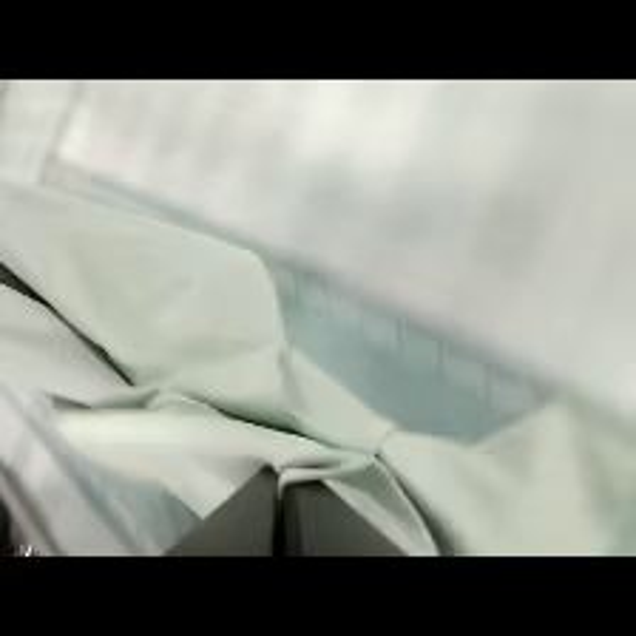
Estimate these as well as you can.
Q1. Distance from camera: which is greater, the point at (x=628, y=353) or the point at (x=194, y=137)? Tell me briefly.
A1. The point at (x=194, y=137).

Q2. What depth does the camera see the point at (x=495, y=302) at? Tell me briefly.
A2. Roughly 38.2 centimeters.

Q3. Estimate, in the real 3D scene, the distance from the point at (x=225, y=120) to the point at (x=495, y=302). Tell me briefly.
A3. Best guess: 34.8 centimeters.

